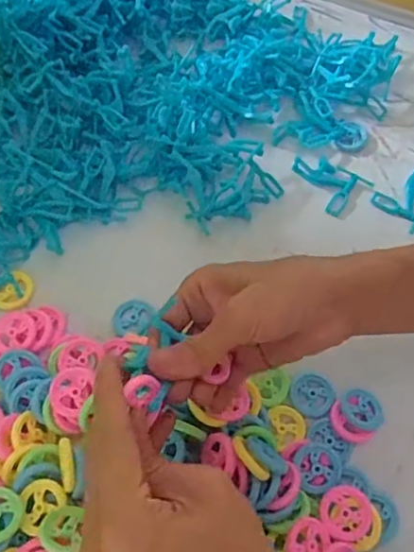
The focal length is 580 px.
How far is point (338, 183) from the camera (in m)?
0.453
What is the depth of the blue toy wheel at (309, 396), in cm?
37.9
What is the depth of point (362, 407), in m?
0.368
